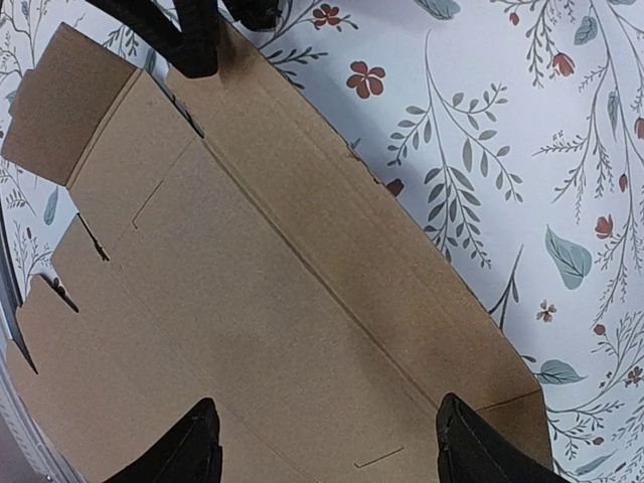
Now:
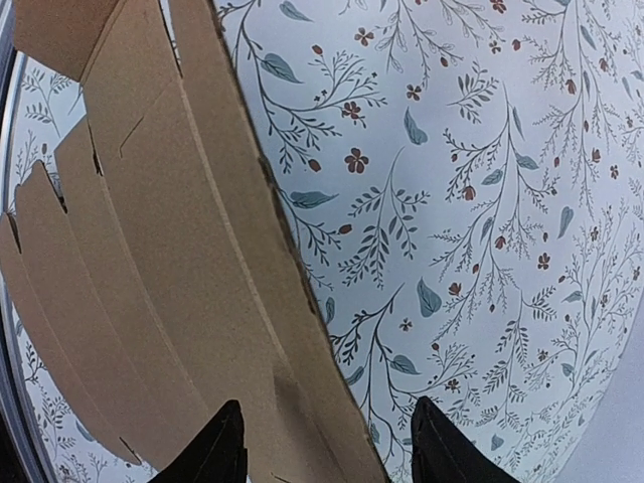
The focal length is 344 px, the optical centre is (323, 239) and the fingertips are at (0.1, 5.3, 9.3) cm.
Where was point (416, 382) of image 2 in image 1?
[581, 392]
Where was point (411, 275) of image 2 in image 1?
[529, 227]
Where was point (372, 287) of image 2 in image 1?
[474, 268]
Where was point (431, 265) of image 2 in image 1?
[555, 200]
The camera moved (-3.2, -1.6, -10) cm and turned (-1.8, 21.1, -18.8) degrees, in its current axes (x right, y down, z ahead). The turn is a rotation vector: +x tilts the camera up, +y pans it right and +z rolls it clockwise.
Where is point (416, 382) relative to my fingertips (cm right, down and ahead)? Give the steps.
Same point in image 1: (581, 392)
Lens distortion: too large to triangulate
Depth by eye ≈ 27.6 cm
Right of the camera ≈ 8.1 cm
Down from the camera ≈ 12.5 cm
From the fingertips = (right, down, depth) − fingertips = (8.1, 12.5, 27.6) − (0.1, 5.3, 9.3) = (8.0, 7.2, 18.3) cm
Between the fingers? no
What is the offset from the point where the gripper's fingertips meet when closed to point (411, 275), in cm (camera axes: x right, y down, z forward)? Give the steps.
Same point in image 1: (529, 227)
Lens distortion: too large to triangulate
Depth by eye ≈ 25.6 cm
Right of the camera ≈ 6.7 cm
Down from the camera ≈ 2.7 cm
From the fingertips = (right, down, depth) − fingertips = (6.7, 2.7, 25.6) − (0.1, 5.3, 9.3) = (6.6, -2.6, 16.3) cm
Between the fingers? no
